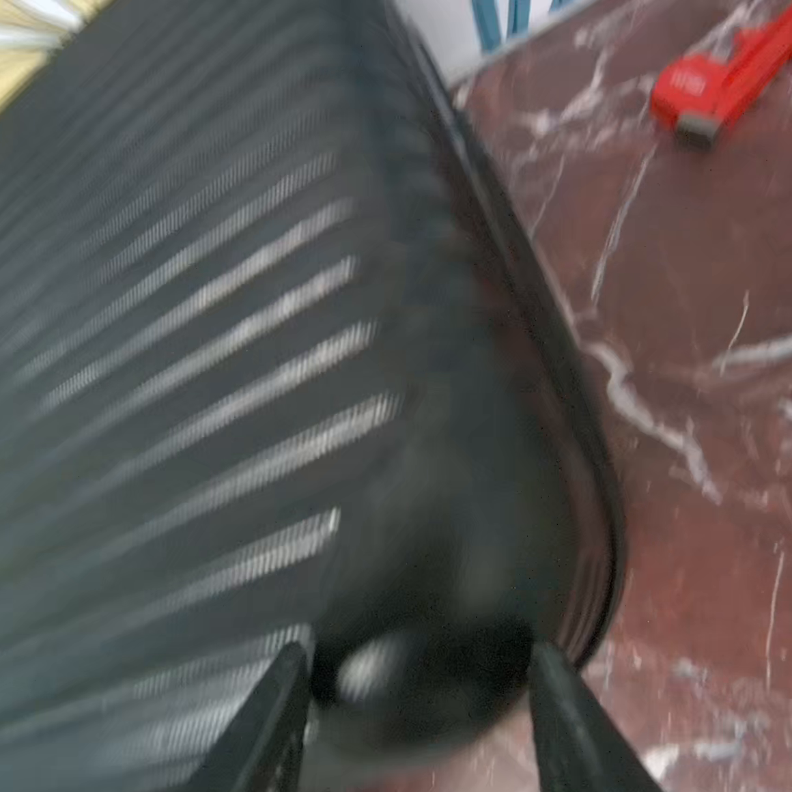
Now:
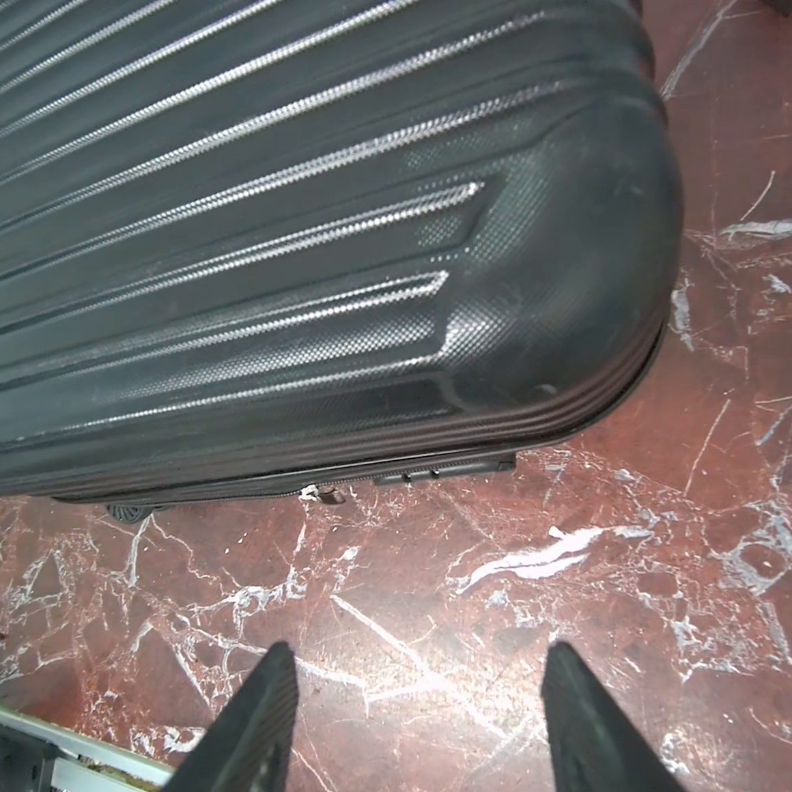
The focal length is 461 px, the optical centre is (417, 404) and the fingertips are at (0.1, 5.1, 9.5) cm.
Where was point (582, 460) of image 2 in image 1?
[630, 655]
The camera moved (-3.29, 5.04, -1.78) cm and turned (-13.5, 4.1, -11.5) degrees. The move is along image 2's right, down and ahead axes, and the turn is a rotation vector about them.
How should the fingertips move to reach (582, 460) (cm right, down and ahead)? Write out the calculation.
Same point in image 1: (630, 655)
Lens distortion: small, but non-square pixels can throw off triangulation
Estimated depth ≈ 30.2 cm
Right of the camera ≈ 10.8 cm
Down from the camera ≈ 3.4 cm
From the fingertips = (right, down, depth) − fingertips = (10.8, 3.4, 30.2) − (0.1, 5.1, 9.5) = (10.7, -1.7, 20.7) cm
Would closing now pinch that exact spot? no
